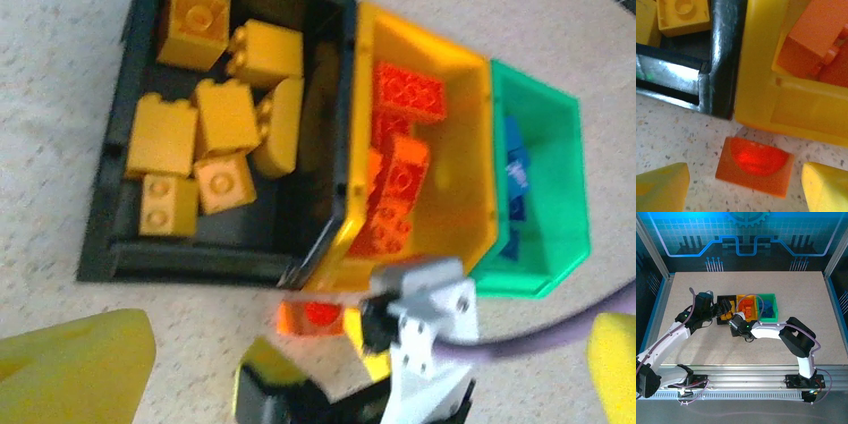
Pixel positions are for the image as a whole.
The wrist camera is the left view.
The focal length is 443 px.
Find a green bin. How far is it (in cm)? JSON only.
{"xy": [555, 184], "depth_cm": 39.6}
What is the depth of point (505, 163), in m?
0.323
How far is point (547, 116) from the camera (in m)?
0.412
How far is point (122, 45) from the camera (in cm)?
26.5
